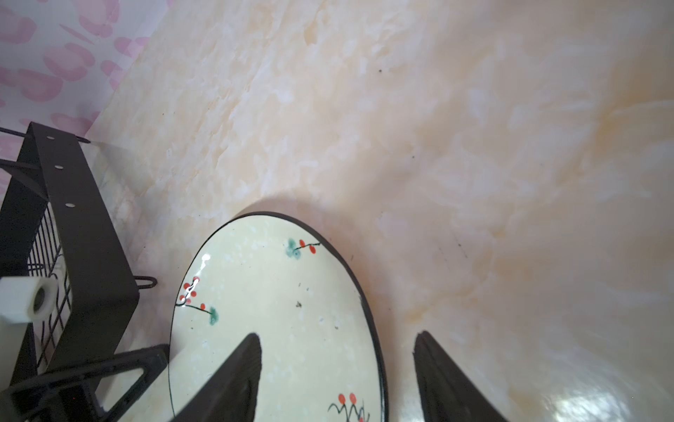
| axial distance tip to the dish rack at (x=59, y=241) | 14.3 centimetres |
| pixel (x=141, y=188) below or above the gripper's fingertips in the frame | above |
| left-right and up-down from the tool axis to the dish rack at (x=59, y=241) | 29.0 centimetres left; 4.7 centimetres down |
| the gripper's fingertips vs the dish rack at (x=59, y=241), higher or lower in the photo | lower |
